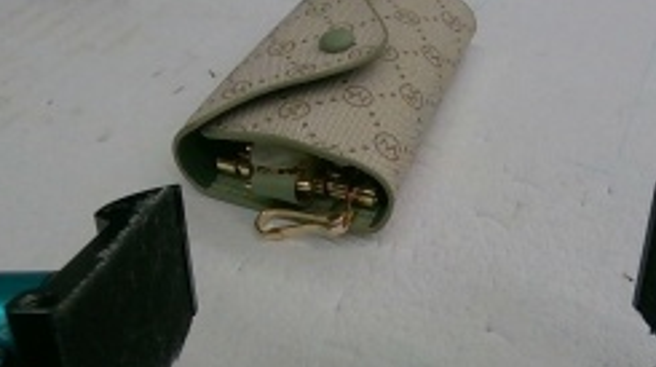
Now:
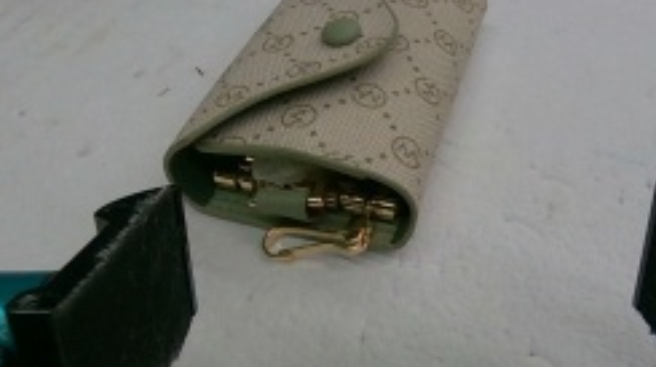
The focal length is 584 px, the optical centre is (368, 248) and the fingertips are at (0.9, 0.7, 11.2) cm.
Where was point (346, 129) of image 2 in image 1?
[335, 123]
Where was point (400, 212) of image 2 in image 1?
[379, 200]
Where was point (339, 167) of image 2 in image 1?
[326, 155]
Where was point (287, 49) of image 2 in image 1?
[289, 53]
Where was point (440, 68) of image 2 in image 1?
[425, 77]
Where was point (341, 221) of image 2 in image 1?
[326, 205]
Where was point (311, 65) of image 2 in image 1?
[308, 67]
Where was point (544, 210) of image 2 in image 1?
[512, 208]
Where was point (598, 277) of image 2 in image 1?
[555, 267]
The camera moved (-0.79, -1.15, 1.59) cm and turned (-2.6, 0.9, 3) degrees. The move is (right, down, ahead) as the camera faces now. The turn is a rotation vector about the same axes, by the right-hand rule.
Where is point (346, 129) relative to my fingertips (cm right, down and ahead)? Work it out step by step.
Match in image 1: (335, 123)
Lens distortion: small
Without the rotation = (335, 123) rotated by (2.6, -0.9, -3) degrees = (318, 97)
Parallax in y = 97 - 129 = -32 px
Pixels from centre = 97 - 248 = -151 px
Depth = (focal length × move down - pixels from centre × move ahead) / parallax = (584 × (-1.15) - (-151) × 1.59) / (-32) = (-671.6 - (-240.09)) / (-32) = -431.51 / (-32) = 13.5 cm
Right of the camera = (x - centre x) × depth / focal length = (346 - 368) × 13.5 / 584 = -0.5 cm
Down from the camera = (y - centre y) × depth / focal length = (129 - 248) × 13.5 / 584 = -2.8 cm
From the fingertips = (right, down, depth) - fingertips = (-0.5, -2.8, 13.5) - (0.9, 0.7, 11.2) = (-1.4, -3.5, 2.3) cm
Between the fingers? no
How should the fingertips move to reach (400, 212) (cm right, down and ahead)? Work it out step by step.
Match in image 1: (379, 200)
Lens distortion: small
Without the rotation = (379, 200) rotated by (2.6, -0.9, -3) degrees = (367, 173)
Parallax in y = 173 - 212 = -39 px
Pixels from centre = 173 - 248 = -75 px
Depth = (focal length × move down - pixels from centre × move ahead) / parallax = (584 × (-1.15) - (-75) × 1.59) / (-39) = (-671.6 - (-119.25)) / (-39) = -552.35 / (-39) = 14.2 cm
Right of the camera = (x - centre x) × depth / focal length = (400 - 368) × 14.2 / 584 = 0.8 cm
Down from the camera = (y - centre y) × depth / focal length = (212 - 248) × 14.2 / 584 = -0.9 cm
From the fingertips = (right, down, depth) - fingertips = (0.8, -0.9, 14.2) - (0.9, 0.7, 11.2) = (-0.1, -1.6, 3.0) cm
Between the fingers? no
